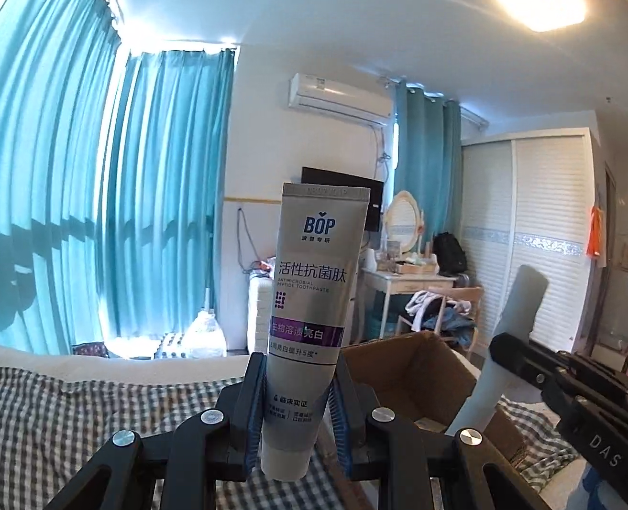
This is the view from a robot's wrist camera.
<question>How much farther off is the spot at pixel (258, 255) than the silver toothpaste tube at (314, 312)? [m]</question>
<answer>2.11</answer>
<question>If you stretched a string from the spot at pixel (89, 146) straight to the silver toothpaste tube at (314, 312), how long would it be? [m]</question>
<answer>2.12</answer>
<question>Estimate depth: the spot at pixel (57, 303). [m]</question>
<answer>1.02</answer>
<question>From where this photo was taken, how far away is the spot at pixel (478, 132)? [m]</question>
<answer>2.91</answer>
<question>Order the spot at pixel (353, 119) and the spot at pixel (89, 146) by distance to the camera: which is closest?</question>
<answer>spot at pixel (89, 146)</answer>
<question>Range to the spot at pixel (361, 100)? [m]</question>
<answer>2.19</answer>
